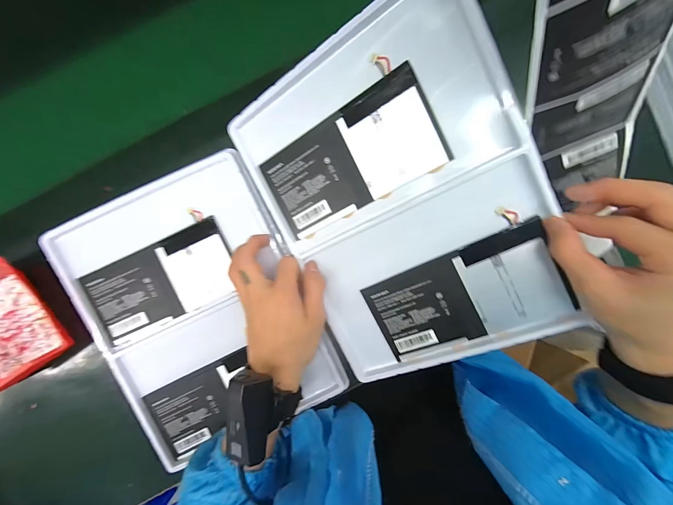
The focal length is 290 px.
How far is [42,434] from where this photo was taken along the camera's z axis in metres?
0.46

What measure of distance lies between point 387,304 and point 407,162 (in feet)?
0.47

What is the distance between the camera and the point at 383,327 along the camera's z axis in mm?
315

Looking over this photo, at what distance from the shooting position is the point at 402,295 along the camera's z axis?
0.985 feet

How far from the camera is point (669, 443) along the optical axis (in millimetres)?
239

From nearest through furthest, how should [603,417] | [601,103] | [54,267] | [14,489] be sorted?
[601,103] → [603,417] → [54,267] → [14,489]

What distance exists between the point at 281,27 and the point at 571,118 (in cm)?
49.5

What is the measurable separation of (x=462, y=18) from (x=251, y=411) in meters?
0.36

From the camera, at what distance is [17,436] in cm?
43.6

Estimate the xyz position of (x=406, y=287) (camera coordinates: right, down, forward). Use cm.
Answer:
(7.1, 3.5, 29.8)

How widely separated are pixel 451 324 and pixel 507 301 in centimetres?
5.5

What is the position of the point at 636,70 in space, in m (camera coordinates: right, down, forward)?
(0.209, -0.127, 0.203)

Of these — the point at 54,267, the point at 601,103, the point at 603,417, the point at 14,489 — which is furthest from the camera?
the point at 14,489

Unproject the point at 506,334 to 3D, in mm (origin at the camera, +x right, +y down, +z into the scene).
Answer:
(162, 78, 277)

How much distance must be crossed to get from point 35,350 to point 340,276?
0.38 meters

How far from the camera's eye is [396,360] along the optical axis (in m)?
0.32

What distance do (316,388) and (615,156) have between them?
402 millimetres

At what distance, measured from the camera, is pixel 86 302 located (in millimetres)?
341

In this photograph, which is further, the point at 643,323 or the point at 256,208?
the point at 256,208

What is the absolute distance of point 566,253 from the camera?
227 mm

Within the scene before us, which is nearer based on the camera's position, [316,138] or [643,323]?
[643,323]

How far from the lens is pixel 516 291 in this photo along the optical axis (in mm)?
266

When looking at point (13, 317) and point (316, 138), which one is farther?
point (13, 317)
